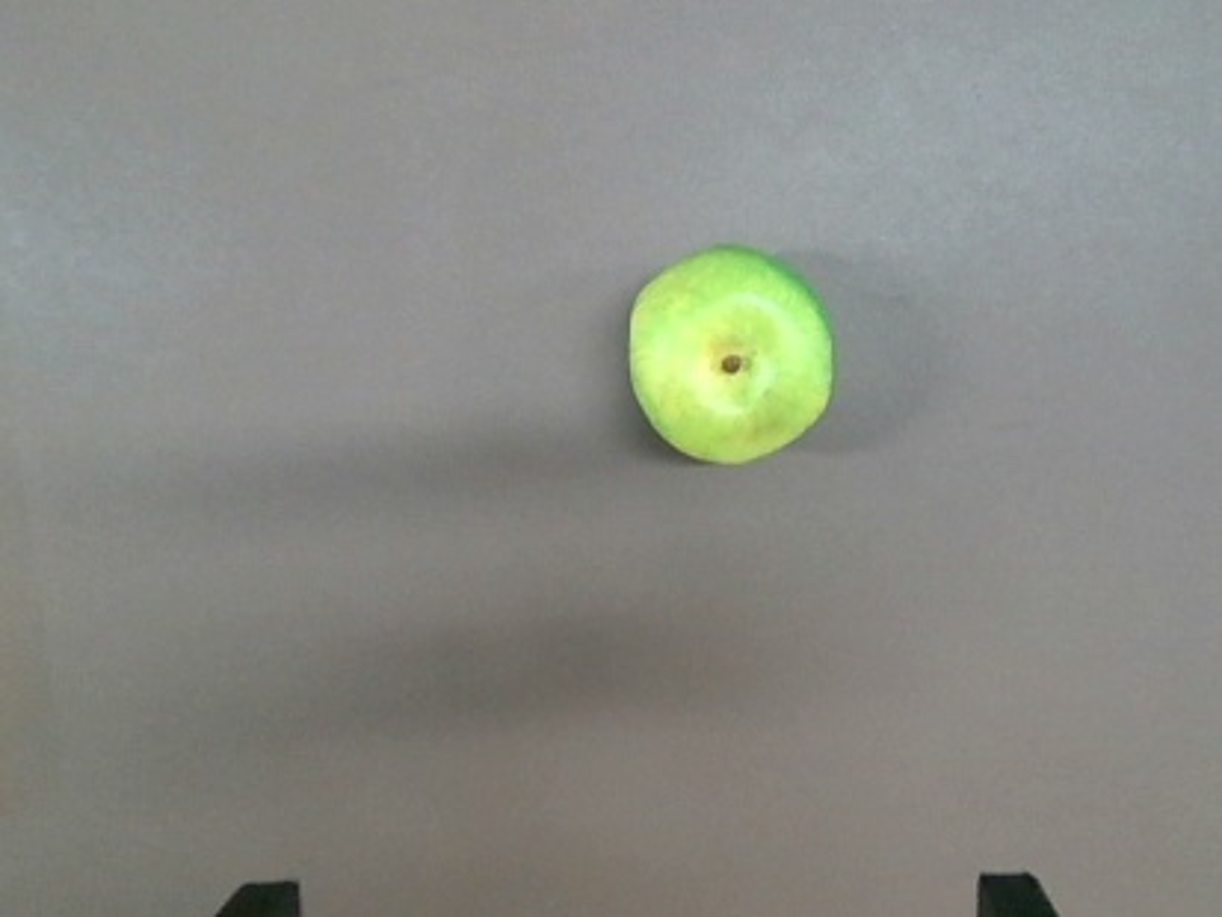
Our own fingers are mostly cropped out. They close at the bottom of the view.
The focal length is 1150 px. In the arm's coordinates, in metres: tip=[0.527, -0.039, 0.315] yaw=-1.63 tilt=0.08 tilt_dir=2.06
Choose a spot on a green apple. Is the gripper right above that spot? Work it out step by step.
Green apple: at (732, 350)
Where the gripper would land: (735, 505)
Offset right in the image: about 0.002 m
Offset up in the image: about 0.067 m
Image right, in the arm's axes = (cos(yaw), sin(yaw)) = (cos(-1.63), sin(-1.63)) = (-0.059, -0.998)
Image up, in the arm's axes = (-sin(yaw), cos(yaw)) = (0.998, -0.059)
Move = offset right * image right + offset up * image up = 0.002 * (-0.059, -0.998) + 0.067 * (0.998, -0.059) = (0.067, -0.006) m
Target = tip + move = (0.527, -0.039) + (0.067, -0.006) = (0.594, -0.045) m
Length of the move = sqrt(0.067^2 + (-0.006)^2) = 0.067 m
Lined up (within 0.02 m)? 0.067 >= 0.02, so no
